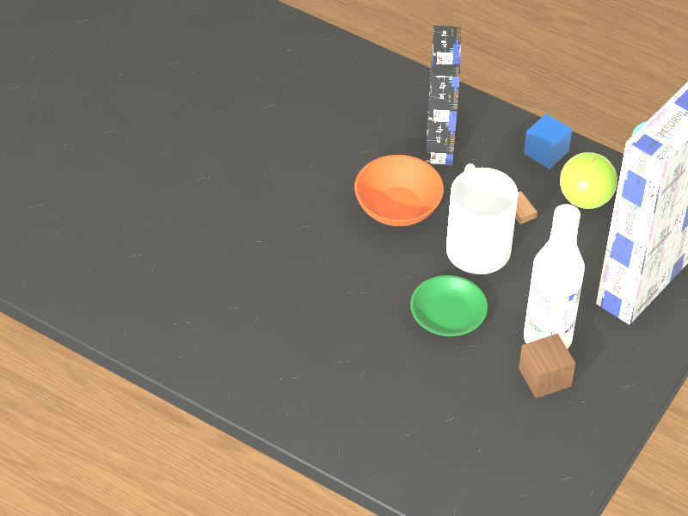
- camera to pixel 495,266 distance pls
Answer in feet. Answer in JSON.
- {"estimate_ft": 7.8}
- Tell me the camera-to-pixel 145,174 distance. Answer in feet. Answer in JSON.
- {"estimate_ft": 8.2}
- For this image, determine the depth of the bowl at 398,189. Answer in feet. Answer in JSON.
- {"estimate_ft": 8.1}
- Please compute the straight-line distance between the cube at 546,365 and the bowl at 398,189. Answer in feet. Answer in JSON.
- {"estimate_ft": 1.2}
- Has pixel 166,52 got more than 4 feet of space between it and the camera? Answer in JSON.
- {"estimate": true}
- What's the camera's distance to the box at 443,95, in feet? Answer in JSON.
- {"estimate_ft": 7.9}
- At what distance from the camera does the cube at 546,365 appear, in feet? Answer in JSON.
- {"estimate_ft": 7.4}
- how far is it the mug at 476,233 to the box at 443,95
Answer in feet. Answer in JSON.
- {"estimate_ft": 0.6}
